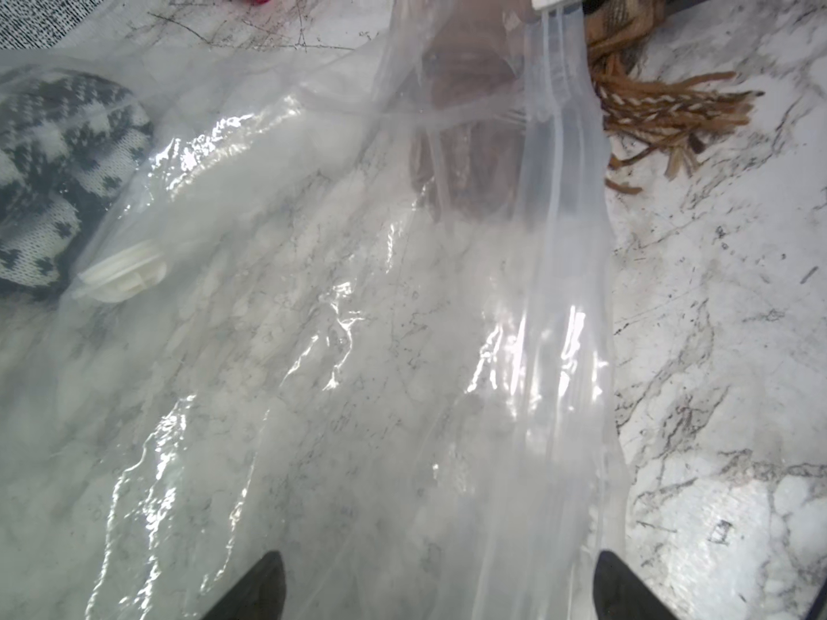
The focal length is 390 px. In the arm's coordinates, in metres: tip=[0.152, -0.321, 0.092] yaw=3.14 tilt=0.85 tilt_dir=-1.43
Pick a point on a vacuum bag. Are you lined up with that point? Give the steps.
Vacuum bag: at (283, 388)
Where the gripper would land if lowered straight down: (456, 541)
Error right in the image ≈ -0.093 m
Error up in the image ≈ 0.071 m
Image right, in the arm's axes = (cos(yaw), sin(yaw)) = (cos(3.14), sin(3.14)) = (-1.000, 0.002)
Image up, in the arm's axes = (-sin(yaw), cos(yaw)) = (-0.002, -1.000)
Move = error right × image right + error up × image up = -0.093 × (-1.000, 0.002) + 0.071 × (-0.002, -1.000) = (0.093, -0.071) m
New position = tip + move = (0.152, -0.321) + (0.093, -0.071) = (0.245, -0.392) m
Length of the move = √(0.093² + (-0.071)²) = 0.117 m
Lined up (within 0.02 m)? 0.117 ≥ 0.02, so no
